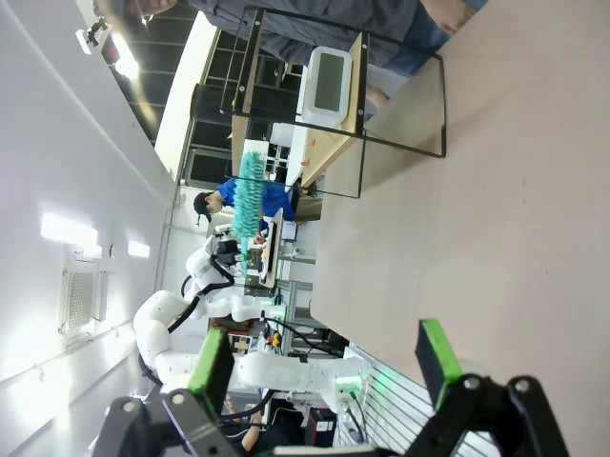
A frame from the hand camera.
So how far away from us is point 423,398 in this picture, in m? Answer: 0.691 m.
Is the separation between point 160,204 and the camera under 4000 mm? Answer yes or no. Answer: No.
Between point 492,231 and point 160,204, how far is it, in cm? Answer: 537.5 cm.
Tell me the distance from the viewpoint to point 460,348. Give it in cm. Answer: 41.8 cm.
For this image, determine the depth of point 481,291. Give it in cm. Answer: 39.8 cm.
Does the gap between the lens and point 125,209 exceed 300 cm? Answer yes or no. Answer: Yes.
